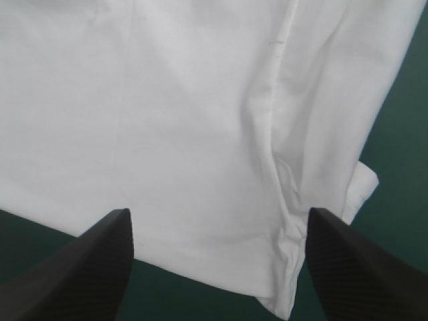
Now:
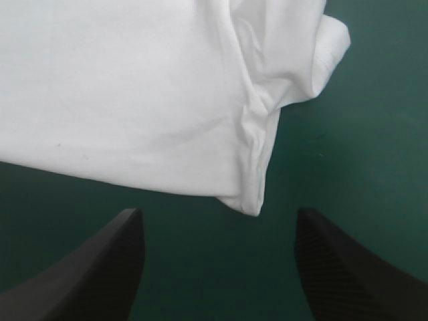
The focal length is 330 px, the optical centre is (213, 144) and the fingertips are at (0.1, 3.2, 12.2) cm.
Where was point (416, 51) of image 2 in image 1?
out of view
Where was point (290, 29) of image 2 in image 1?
[324, 180]
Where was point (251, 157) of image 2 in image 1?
[286, 272]
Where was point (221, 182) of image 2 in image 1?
[256, 285]
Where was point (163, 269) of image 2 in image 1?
out of view
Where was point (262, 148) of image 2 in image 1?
[295, 267]
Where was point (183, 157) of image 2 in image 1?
[225, 257]
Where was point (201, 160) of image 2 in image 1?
[240, 263]
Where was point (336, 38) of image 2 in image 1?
[366, 184]
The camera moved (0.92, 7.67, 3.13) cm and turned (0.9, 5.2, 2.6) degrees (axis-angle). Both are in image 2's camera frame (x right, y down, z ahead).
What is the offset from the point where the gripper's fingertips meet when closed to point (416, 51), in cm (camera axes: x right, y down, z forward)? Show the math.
Same point in image 1: out of view, so can't triangulate
Estimated depth ~ 17.5 cm
Right of the camera = (x - centre x) * depth / focal length = (416 - 213) * 17.5 / 330 = 10.8 cm
Down from the camera = (y - centre y) * depth / focal length = (51 - 144) * 17.5 / 330 = -4.9 cm
Offset = (right, down, depth) - fingertips = (10.8, -4.9, 17.5) - (0.1, 3.2, 12.2) = (10.7, -8.1, 5.3) cm
Between the fingers? no
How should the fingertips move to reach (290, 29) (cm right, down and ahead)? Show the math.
Same point in image 1: (324, 180)
Lens distortion: small
With the camera's turn undone = (324, 180) rotated by (-0.9, -5.2, -2.6) degrees = (293, 180)
Shift in y = 180 - 29 = 151 px
Pixels from centre = 180 - 144 = 36 px
Depth = (focal length * move down - pixels from centre * move ahead) / shift = (330 * 7.67 - 36 * 3.13) / 151 = (2531.1 - 112.68) / 151 = 2418.42 / 151 = 16.0 cm
Right of the camera = (x - centre x) * depth / focal length = (290 - 213) * 16.0 / 330 = 3.7 cm
Down from the camera = (y - centre y) * depth / focal length = (29 - 144) * 16.0 / 330 = -5.6 cm
Offset = (right, down, depth) - fingertips = (3.7, -5.6, 16.0) - (0.1, 3.2, 12.2) = (3.6, -8.8, 3.8) cm
Between the fingers? no
